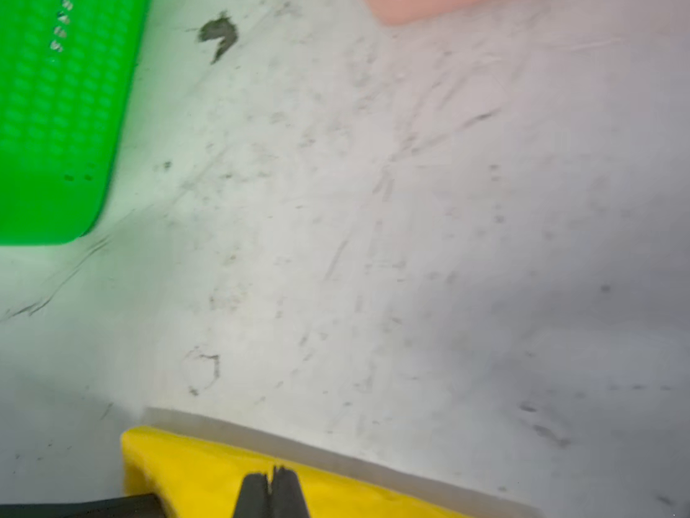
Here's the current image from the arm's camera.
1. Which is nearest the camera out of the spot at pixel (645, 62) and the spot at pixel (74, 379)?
the spot at pixel (645, 62)
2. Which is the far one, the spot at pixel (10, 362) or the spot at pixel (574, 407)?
the spot at pixel (10, 362)
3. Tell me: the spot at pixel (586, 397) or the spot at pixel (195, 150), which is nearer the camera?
the spot at pixel (586, 397)
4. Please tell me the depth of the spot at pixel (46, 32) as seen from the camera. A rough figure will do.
18 cm
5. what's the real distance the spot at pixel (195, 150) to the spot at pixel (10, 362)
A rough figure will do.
21 cm
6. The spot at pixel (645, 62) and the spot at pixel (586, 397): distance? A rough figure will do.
9 cm
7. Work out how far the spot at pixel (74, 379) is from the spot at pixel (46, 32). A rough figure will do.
18 cm
